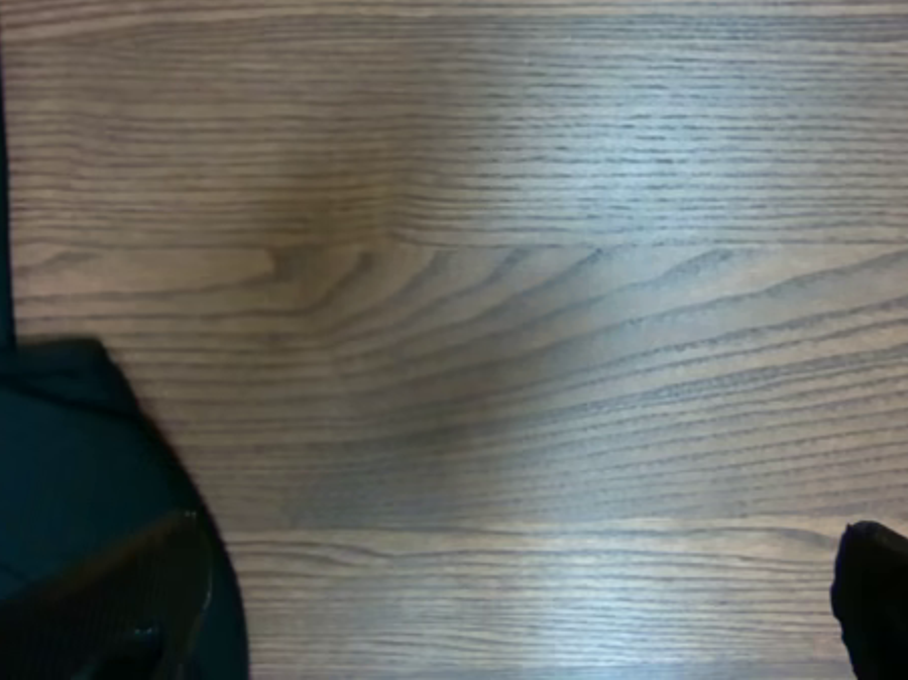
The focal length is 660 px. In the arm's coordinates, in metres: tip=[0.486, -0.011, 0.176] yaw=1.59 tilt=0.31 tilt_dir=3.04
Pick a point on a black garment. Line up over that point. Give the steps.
Black garment: at (27, 465)
Where the gripper would land: (506, 333)
Error right in the image ≈ -0.195 m
Error up in the image ≈ -0.053 m
Image right, in the arm's axes = (cos(yaw), sin(yaw)) = (cos(1.59), sin(1.59)) = (-0.019, 1.000)
Image up, in the arm's axes = (-sin(yaw), cos(yaw)) = (-1.000, -0.019)
Move = error right × image right + error up × image up = -0.195 × (-0.019, 1.000) + (-0.053) × (-1.000, -0.019) = (0.057, -0.194) m
Goal = tip + move = (0.486, -0.011) + (0.057, -0.194) = (0.543, -0.205) m
Distance to move = √(0.057² + (-0.194)²) = 0.202 m
Already lined up (within 0.02 m)? 0.202 ≥ 0.02, so no
